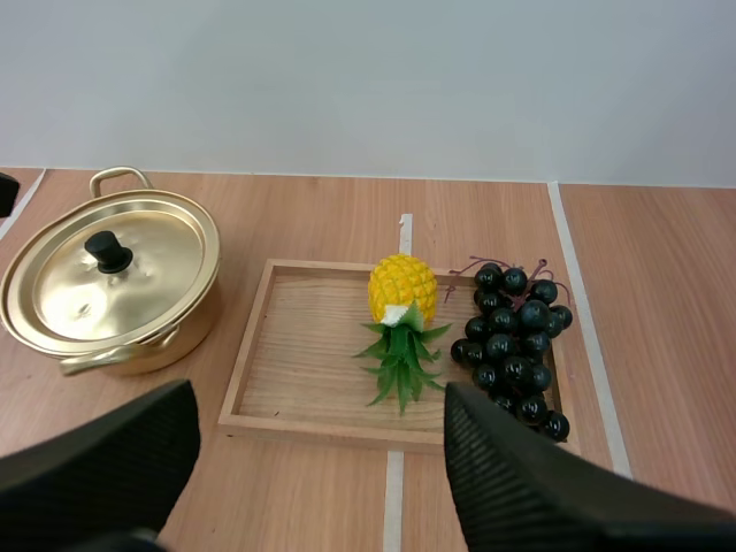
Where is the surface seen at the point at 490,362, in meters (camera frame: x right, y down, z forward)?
(0.087, 0.060, 0.323)

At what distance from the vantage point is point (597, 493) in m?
0.061

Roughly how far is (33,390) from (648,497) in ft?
1.501

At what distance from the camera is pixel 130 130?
498 millimetres

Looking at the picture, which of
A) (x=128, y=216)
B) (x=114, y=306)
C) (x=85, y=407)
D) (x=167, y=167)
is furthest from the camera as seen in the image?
(x=167, y=167)

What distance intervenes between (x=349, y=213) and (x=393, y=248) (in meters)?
0.072

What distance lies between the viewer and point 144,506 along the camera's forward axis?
90 mm

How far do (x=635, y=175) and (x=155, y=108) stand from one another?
1.734 feet

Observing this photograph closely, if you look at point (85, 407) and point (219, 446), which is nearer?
point (219, 446)

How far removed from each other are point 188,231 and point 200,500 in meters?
0.217

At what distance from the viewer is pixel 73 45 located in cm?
42.3

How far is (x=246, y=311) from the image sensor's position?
418 mm

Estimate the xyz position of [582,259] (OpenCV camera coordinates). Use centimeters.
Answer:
(21.0, -2.1, 44.0)

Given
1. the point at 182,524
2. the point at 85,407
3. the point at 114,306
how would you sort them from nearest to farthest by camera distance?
the point at 182,524
the point at 114,306
the point at 85,407

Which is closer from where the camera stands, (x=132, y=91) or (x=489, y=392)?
(x=489, y=392)

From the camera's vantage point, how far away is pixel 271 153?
1.671ft

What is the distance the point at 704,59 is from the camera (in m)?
0.387

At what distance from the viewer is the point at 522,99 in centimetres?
43.1

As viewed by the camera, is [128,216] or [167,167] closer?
[128,216]

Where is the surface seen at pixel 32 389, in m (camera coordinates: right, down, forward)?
(-0.289, 0.093, 0.377)

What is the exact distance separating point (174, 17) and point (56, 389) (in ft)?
1.119

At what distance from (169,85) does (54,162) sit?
217 millimetres

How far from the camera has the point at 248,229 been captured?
0.482 m
